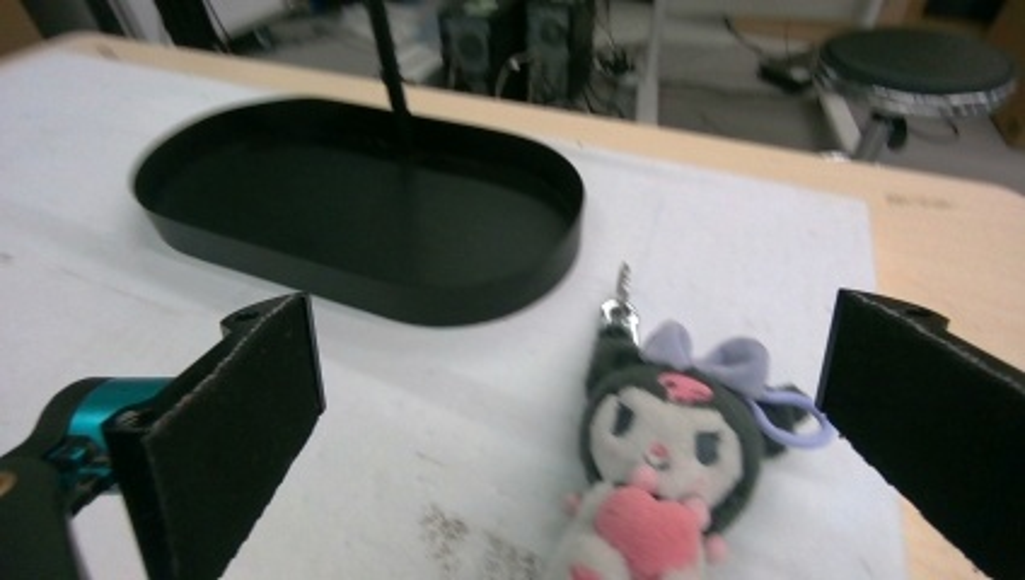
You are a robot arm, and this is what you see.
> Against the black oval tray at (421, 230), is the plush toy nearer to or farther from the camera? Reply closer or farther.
closer
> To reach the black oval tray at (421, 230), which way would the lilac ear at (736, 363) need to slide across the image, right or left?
left
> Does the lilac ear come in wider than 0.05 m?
No
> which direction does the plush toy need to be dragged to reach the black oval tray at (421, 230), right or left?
left
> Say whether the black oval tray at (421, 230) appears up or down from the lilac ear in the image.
up
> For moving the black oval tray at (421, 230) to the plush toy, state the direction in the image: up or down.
down
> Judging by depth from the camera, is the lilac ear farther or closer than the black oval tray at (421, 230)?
closer
